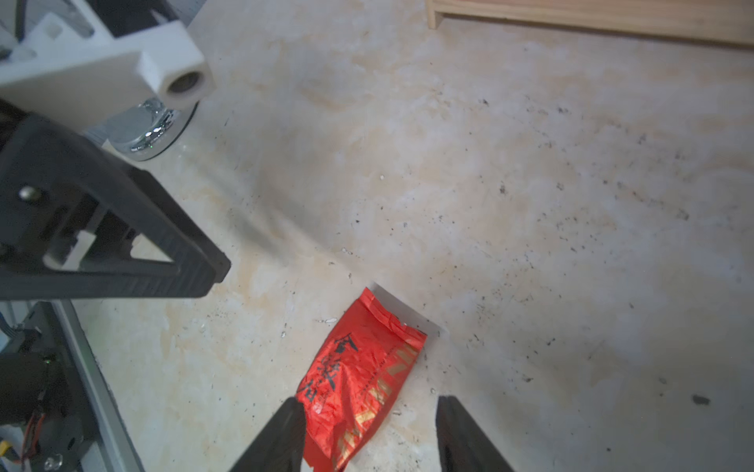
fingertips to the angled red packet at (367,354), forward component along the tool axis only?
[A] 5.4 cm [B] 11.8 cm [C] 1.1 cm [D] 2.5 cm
[A]
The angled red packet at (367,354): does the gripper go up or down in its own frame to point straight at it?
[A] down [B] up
[A]
